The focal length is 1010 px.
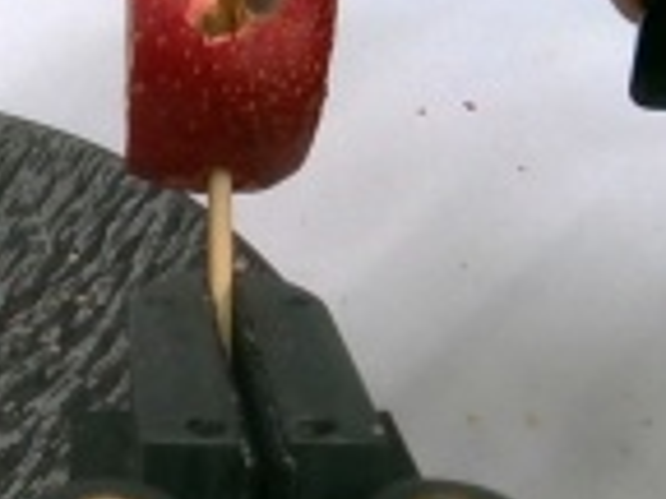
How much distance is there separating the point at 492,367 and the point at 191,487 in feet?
0.548

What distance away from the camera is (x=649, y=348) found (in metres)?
0.252

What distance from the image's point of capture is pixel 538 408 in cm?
23.1

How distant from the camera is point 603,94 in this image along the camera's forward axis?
0.322 metres

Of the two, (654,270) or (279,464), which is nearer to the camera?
(279,464)

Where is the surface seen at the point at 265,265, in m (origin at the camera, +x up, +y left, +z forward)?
(-0.004, 0.016, 0.241)

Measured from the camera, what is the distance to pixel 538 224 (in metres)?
0.275

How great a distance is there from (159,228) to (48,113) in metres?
0.070

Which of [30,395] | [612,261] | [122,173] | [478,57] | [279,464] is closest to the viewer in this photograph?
[279,464]

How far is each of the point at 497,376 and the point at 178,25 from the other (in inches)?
6.55

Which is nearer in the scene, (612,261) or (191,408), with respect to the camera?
(191,408)

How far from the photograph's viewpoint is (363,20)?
323 mm

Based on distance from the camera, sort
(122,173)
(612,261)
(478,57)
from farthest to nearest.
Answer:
(478,57) > (612,261) > (122,173)

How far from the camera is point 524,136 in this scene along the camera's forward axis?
11.79 inches

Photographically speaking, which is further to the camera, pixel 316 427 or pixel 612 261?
pixel 612 261

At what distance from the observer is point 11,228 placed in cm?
20.9

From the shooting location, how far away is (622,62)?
1.101ft

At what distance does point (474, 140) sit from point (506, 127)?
13mm

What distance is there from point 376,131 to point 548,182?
0.154 ft

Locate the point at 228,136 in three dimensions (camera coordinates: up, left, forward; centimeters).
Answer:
(1.0, 0.9, 8.7)

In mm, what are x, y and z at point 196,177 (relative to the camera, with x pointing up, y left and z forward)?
(6, 12, 91)

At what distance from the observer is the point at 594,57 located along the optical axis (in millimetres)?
334
